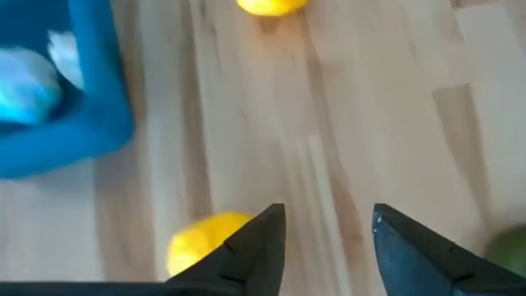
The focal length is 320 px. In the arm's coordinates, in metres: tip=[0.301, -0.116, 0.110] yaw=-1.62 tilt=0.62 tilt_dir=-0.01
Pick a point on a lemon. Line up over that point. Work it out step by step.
Lemon: pixel (206, 242)
Spot straight below the gripper: (323, 237)
Offset right in the image ≈ -0.069 m
Offset up in the image ≈ -0.005 m
Image right, in the arm's axes = (cos(yaw), sin(yaw)) = (cos(-1.62), sin(-1.62)) = (-0.049, -0.999)
Image up, in the arm's axes = (-sin(yaw), cos(yaw)) = (0.999, -0.049)
Move = offset right × image right + offset up × image up = -0.069 × (-0.049, -0.999) + (-0.005) × (0.999, -0.049) = (-0.002, 0.069) m
New position = tip + move = (0.301, -0.116) + (-0.002, 0.069) = (0.299, -0.047) m
Distance to move = √((-0.002)² + 0.069²) = 0.069 m
Already lined up (within 0.02 m)? 0.069 ≥ 0.02, so no
